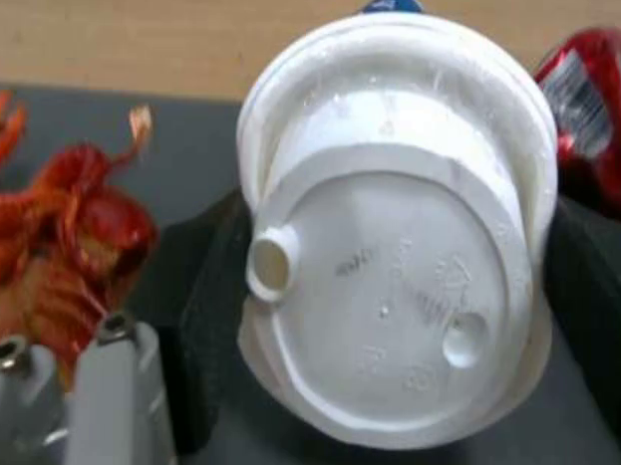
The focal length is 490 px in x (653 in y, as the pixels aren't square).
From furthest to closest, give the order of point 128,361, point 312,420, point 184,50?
point 184,50 > point 312,420 > point 128,361

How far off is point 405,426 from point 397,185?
0.152 feet

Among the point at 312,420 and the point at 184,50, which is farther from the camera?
the point at 184,50

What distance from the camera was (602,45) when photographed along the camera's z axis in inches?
7.03

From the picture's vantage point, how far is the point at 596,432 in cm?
14.4

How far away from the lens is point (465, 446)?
0.144 meters

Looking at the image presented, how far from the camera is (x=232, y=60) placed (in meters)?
0.286

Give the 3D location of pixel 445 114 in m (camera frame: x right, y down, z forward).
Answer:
(0.029, -0.019, 0.100)

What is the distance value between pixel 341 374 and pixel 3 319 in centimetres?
9.3

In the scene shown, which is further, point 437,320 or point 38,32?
point 38,32

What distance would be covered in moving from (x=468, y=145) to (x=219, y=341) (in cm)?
5.8

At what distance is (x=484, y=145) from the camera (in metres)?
0.100

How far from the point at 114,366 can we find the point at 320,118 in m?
0.054

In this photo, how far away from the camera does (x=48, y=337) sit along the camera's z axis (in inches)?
5.34

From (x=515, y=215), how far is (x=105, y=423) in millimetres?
79

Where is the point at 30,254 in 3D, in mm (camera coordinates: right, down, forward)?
(-87, 5, 159)

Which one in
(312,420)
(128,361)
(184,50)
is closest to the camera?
(128,361)

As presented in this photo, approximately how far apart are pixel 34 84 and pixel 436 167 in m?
0.250

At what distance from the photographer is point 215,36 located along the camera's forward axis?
30.3cm

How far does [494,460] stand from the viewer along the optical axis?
14.1cm

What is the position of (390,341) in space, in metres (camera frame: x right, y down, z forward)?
(0.018, 0.018, 0.110)

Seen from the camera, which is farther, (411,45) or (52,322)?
(52,322)

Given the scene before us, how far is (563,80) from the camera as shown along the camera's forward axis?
0.188 m
